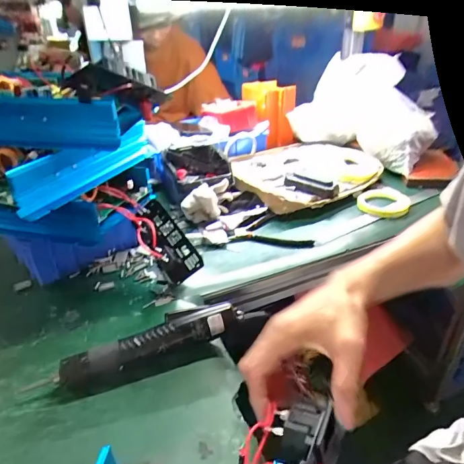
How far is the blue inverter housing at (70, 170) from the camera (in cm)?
52.5
